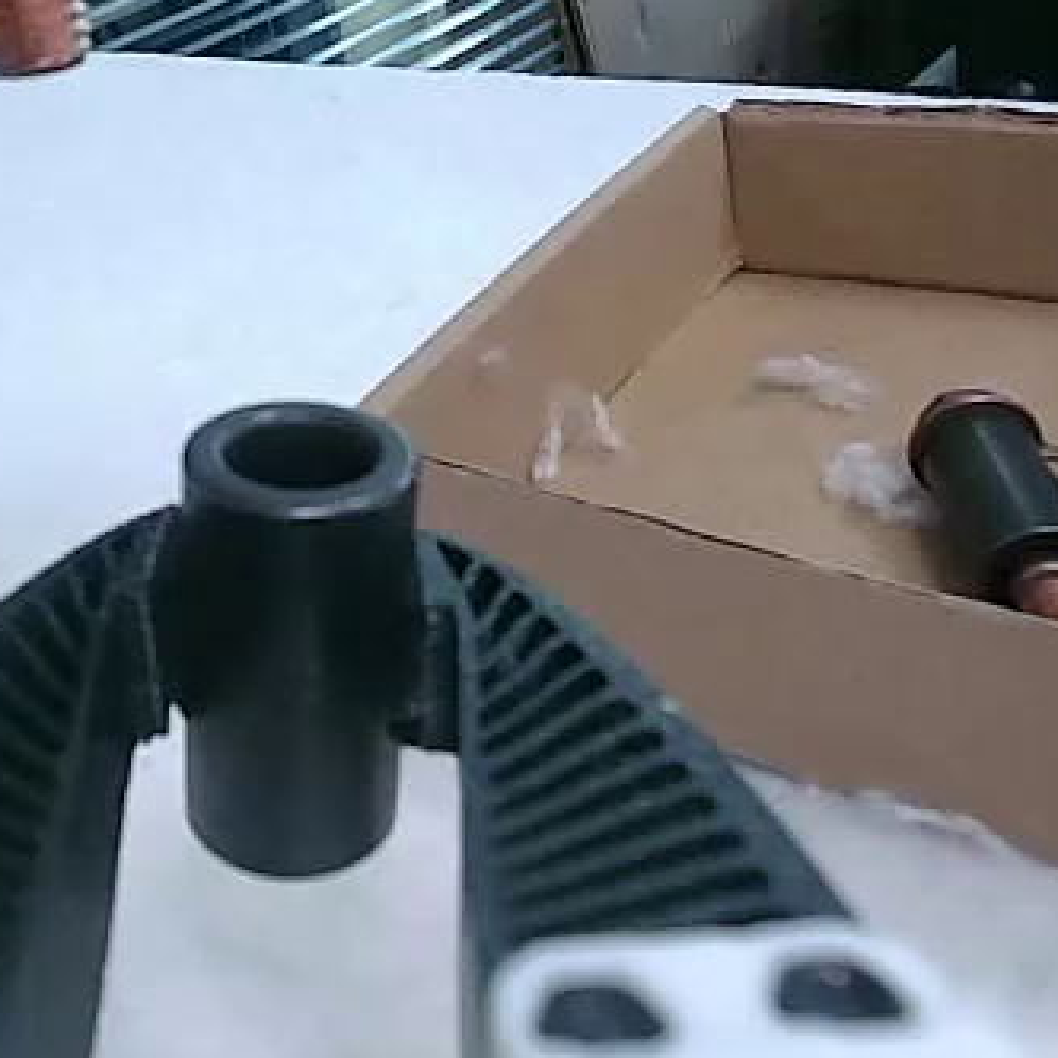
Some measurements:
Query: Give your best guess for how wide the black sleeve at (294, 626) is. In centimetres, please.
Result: 2.2 cm.
